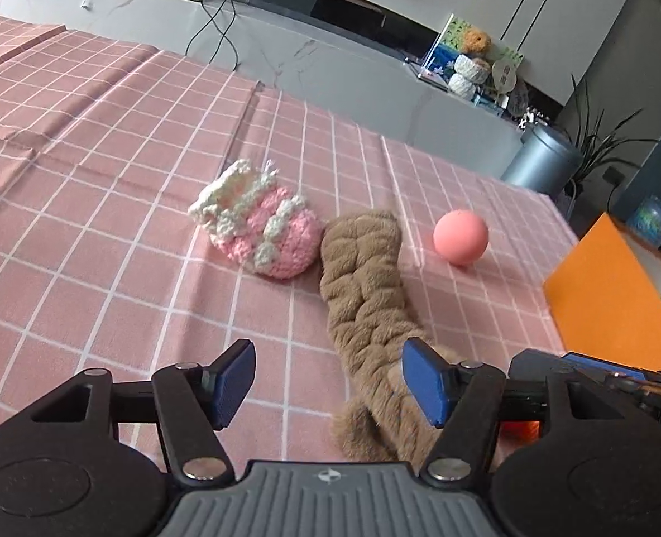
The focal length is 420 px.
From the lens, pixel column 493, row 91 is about 152.5 cm away.
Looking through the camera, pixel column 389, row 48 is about 153.9 cm away.
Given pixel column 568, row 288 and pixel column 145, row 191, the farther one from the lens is pixel column 568, row 288.
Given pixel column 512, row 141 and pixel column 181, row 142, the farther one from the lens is pixel column 512, row 141.
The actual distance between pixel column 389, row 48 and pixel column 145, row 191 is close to 154.8 cm.
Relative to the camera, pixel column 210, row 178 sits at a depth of 34.5 cm.
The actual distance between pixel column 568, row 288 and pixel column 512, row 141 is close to 136.7 cm.
